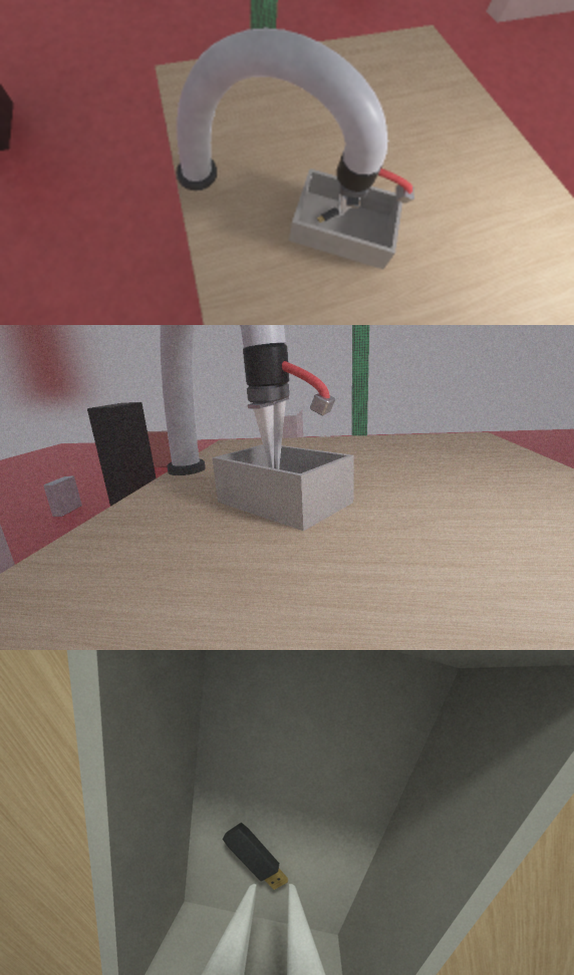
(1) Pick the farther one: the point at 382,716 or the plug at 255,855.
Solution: the plug at 255,855
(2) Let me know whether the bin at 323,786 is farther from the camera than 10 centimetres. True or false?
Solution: true
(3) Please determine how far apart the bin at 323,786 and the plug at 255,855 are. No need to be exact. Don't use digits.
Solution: six centimetres
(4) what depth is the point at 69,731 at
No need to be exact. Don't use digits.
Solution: sixteen centimetres
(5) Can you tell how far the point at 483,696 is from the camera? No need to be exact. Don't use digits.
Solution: eleven centimetres
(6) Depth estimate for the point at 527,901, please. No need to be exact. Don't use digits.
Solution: nineteen centimetres
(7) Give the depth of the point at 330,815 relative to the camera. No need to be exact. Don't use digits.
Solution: seventeen centimetres
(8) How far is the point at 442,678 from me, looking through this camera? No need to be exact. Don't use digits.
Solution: fourteen centimetres
